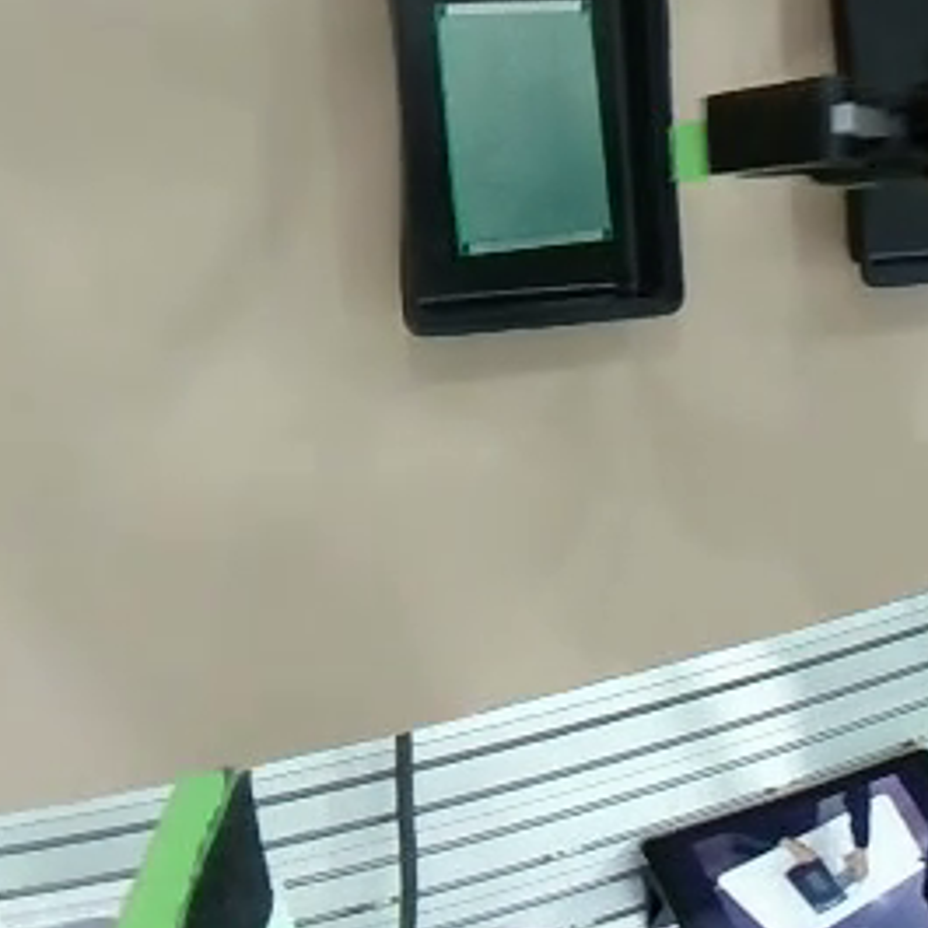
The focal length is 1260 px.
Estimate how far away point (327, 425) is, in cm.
57.5
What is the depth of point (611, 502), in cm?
63.6
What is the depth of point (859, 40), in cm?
66.2
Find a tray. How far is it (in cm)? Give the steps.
Location: (414, 141)
Opposite edges: (399, 127), (672, 113)
Apparent size = √((672 − 399)² + (127 − 113)²) = 273 px
Physical size ≈ 13.1 cm
Depth = focal length × physical size ÷ apparent size = 1260 × 13.1 ÷ 273 = 60.5 cm
